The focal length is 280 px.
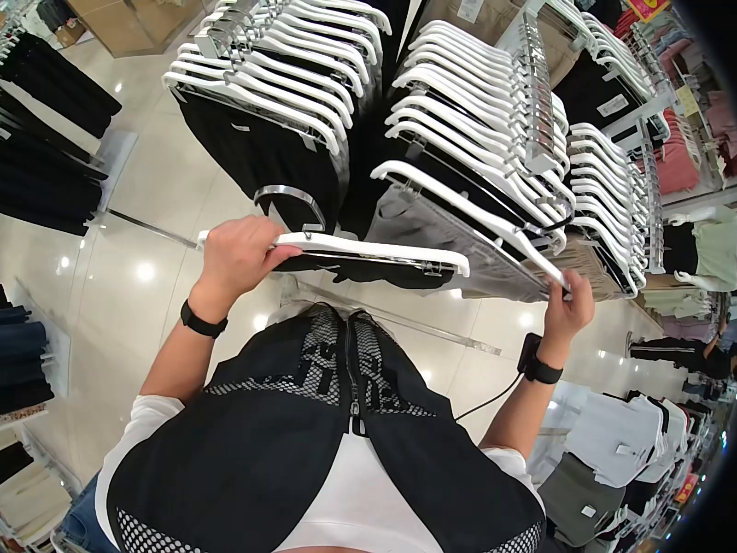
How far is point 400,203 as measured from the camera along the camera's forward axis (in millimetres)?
397

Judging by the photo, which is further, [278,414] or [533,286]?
[533,286]

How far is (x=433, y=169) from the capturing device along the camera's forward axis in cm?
42.6

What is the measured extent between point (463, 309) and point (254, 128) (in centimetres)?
148.8

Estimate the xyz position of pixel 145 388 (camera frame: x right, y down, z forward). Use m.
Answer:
(-0.309, 0.166, 0.285)

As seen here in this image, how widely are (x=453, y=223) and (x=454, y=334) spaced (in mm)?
1376

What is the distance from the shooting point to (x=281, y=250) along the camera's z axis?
0.996ft

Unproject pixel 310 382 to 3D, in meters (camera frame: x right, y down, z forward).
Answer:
(-0.061, 0.117, 0.291)

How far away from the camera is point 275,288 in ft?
4.466

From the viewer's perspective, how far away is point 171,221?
1313 millimetres

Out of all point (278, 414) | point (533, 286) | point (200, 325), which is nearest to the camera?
point (278, 414)

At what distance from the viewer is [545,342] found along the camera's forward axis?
14.25 inches

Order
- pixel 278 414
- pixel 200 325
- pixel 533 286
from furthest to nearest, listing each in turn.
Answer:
pixel 533 286 > pixel 200 325 > pixel 278 414

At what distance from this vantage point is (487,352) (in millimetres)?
1666

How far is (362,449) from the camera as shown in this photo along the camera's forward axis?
0.219 metres

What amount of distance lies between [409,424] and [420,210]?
0.905 feet

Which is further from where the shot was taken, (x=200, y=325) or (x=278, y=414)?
(x=200, y=325)

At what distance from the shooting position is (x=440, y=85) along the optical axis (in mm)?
341

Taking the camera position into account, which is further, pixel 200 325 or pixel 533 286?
pixel 533 286

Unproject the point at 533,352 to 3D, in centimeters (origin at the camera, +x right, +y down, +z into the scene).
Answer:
(27.1, 12.3, 39.0)

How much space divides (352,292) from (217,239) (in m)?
1.266

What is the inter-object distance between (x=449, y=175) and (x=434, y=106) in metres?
0.113

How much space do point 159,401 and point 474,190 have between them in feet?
1.817
